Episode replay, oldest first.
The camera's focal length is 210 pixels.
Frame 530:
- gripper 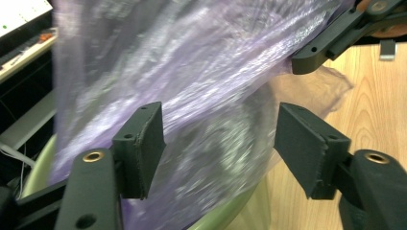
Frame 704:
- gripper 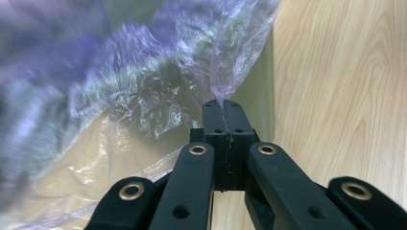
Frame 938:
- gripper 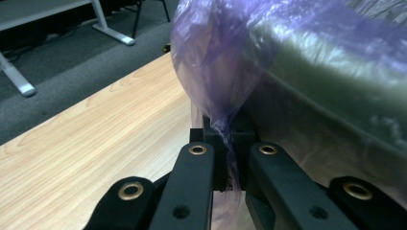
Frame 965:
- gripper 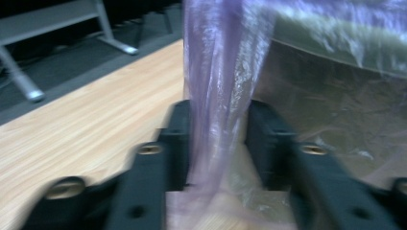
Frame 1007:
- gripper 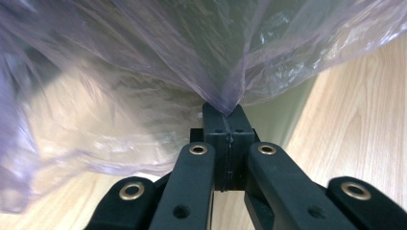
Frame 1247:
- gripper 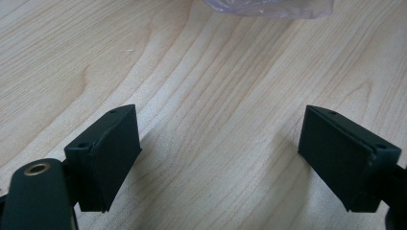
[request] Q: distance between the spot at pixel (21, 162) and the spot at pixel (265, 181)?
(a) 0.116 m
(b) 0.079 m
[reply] (a)
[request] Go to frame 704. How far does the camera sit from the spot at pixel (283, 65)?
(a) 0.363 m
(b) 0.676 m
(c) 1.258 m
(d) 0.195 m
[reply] (a)
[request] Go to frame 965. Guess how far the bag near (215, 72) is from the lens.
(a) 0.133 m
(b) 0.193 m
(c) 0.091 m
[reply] (c)
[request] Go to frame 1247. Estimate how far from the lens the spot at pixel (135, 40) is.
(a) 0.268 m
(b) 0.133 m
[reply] (b)
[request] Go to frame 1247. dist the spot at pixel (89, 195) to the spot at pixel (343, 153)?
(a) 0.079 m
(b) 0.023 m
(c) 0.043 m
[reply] (a)
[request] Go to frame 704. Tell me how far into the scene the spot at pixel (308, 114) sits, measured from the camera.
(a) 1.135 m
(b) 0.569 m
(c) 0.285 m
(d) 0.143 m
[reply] (c)
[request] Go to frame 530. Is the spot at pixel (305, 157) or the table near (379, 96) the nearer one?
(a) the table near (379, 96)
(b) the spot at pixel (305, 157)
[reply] (b)
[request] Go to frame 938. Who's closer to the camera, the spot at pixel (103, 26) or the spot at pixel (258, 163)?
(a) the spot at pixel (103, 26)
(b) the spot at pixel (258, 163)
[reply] (b)
